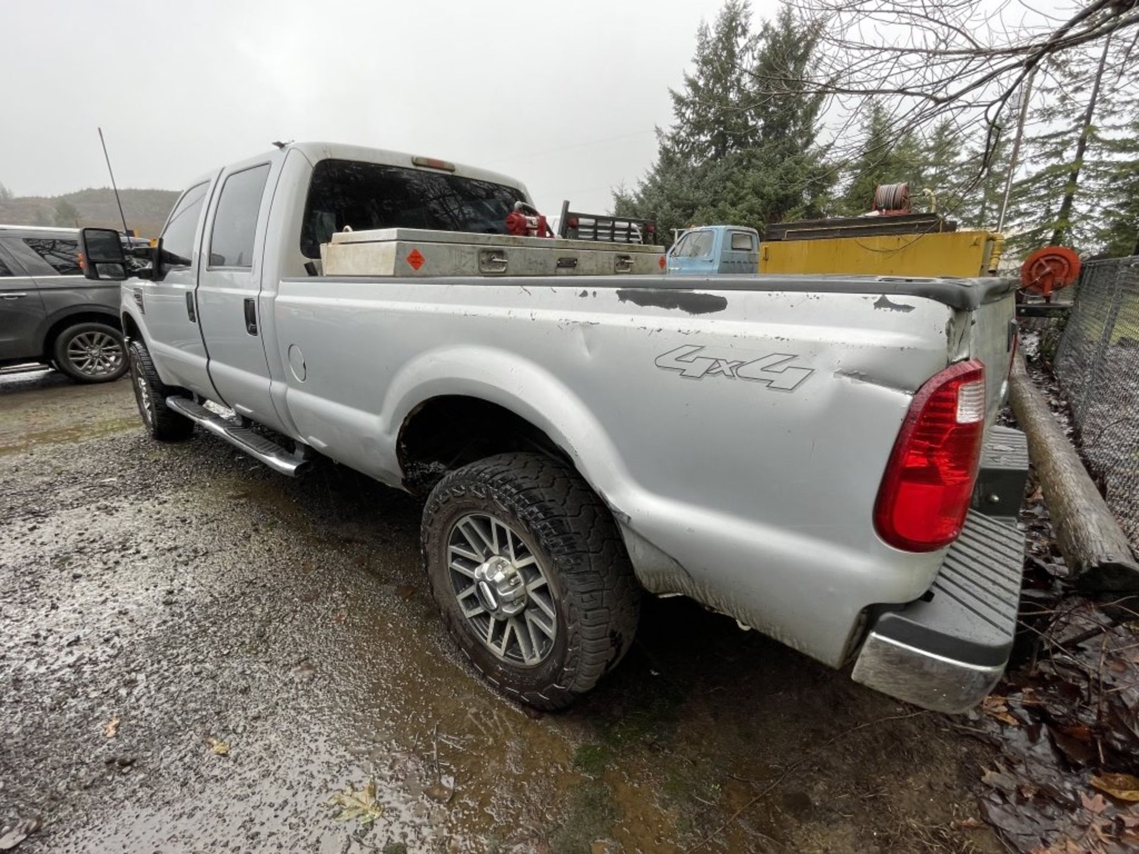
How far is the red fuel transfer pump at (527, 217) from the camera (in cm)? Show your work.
Edges: (505, 225), (549, 225)
Real size ≈ 28.0 cm
Size in pixels = 549 - 505 = 44 px
Focal length ≈ 560 px
Depth = focal length × real size / size in pixels = 560 × 28.0 / 44 = 356.4 cm
